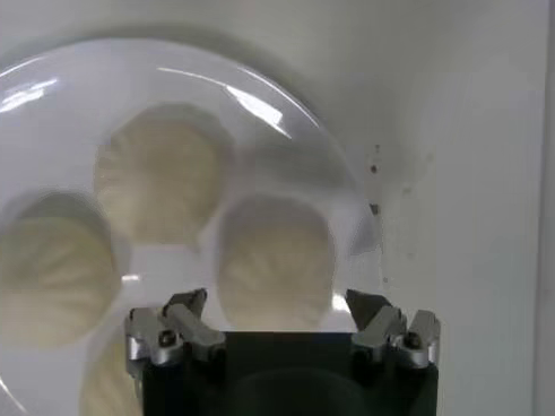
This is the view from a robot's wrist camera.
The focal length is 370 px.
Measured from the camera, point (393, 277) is 27 cm away.
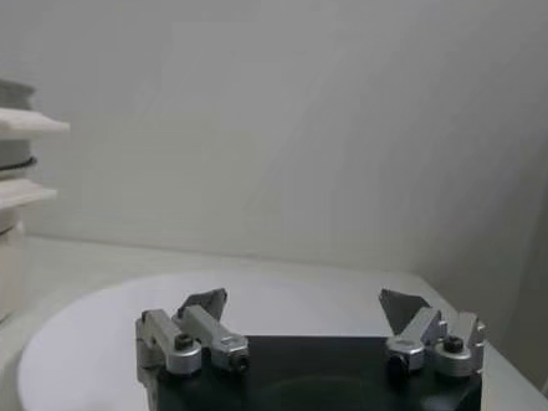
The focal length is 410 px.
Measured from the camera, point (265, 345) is 16 cm away.
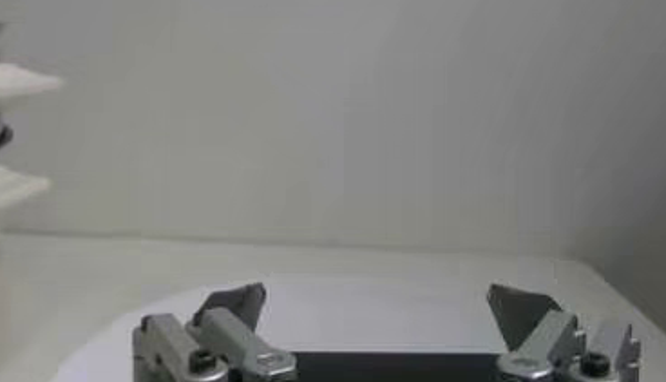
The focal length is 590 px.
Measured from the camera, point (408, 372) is 16 cm away.
